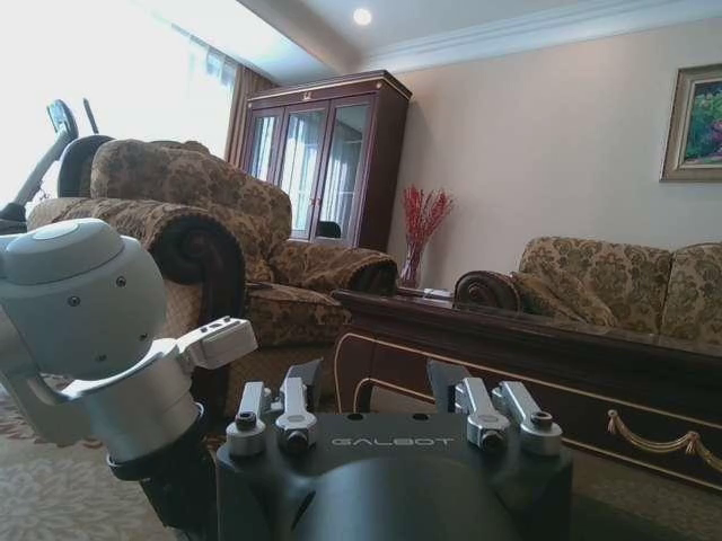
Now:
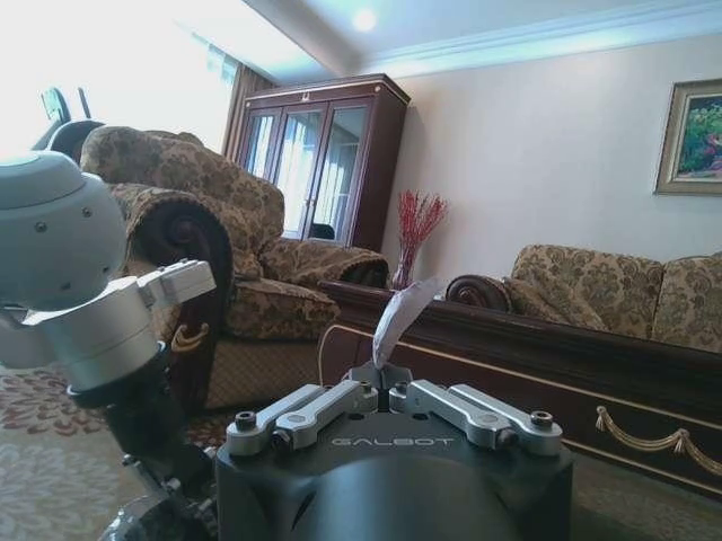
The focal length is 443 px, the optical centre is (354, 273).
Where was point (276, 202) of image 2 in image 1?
[283, 205]
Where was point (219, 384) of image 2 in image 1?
[237, 392]
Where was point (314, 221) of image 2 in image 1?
[320, 219]
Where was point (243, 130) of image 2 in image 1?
[245, 131]
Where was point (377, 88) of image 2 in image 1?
[378, 85]
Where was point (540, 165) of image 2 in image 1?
[545, 156]
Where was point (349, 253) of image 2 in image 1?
[357, 254]
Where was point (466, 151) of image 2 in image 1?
[470, 145]
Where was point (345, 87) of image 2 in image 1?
[346, 85]
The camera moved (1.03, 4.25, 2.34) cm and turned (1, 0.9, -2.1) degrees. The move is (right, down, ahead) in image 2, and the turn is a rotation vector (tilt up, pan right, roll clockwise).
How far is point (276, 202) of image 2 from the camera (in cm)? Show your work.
In image 1: (283, 205)
Lens distortion: small
Corrected for the turn = (283, 205) rotated by (-1, -0.9, 2.1) degrees = (278, 210)
Shift in y = 210 - 202 = 8 px, too small to triangulate
Depth ≈ 227.9 cm
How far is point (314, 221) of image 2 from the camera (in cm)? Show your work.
In image 1: (320, 219)
Lens distortion: small
Corrected for the turn = (320, 219) rotated by (-1, -0.9, 2.1) degrees = (315, 225)
Shift in y = 225 - 221 = 4 px, too small to triangulate
Depth ≈ 352.1 cm
